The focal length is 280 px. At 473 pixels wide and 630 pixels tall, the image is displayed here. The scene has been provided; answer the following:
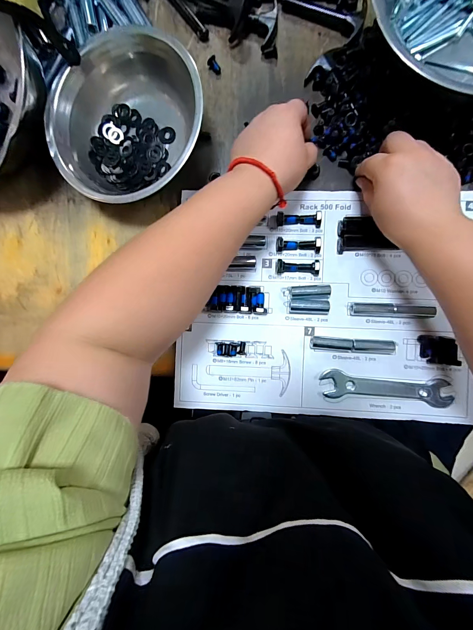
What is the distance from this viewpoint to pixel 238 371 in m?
0.362

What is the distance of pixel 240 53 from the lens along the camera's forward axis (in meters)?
0.364

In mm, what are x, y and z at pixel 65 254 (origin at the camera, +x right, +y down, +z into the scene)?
(-231, -81, 381)

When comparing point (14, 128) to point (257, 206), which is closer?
point (257, 206)

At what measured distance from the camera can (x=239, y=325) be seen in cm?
36.1

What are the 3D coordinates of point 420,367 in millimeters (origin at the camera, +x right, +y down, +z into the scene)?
(226, 65, 346)

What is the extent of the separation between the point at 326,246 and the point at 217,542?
1.031 ft

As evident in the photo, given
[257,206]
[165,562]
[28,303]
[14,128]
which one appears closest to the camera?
[165,562]

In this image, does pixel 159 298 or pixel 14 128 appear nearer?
pixel 159 298

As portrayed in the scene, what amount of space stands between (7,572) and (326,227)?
0.378 m

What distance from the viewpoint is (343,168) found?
13.83 inches

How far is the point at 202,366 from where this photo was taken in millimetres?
363

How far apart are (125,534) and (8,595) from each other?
5.7 centimetres

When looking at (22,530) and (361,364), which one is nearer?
(22,530)

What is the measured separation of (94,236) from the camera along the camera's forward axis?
1.239 ft

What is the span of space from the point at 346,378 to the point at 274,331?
104mm

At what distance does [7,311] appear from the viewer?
0.388 meters

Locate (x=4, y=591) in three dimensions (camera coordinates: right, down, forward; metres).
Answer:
(-0.087, 0.104, 0.106)

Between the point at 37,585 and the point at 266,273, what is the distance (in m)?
0.316

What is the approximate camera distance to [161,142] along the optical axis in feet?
1.176

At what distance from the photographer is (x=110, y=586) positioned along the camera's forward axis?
0.130 m

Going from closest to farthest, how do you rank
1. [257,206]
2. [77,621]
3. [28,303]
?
[77,621] → [257,206] → [28,303]

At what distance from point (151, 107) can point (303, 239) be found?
0.258 m
